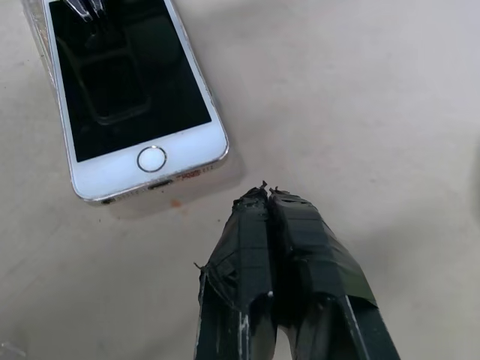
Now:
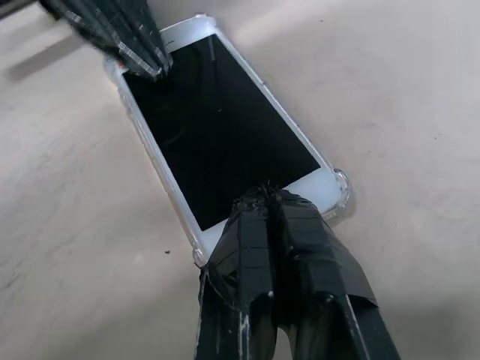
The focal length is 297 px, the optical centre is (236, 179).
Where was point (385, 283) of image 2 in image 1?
hidden
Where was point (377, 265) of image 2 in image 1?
hidden
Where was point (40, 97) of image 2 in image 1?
out of view
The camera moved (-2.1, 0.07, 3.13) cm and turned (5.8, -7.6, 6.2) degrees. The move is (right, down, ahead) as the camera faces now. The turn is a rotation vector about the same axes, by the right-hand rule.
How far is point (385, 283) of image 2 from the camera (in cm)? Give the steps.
In image 1: hidden, so can't triangulate
Depth ~ 9.6 cm
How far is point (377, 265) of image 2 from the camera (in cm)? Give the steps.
In image 1: hidden, so can't triangulate
Depth ~ 9.9 cm
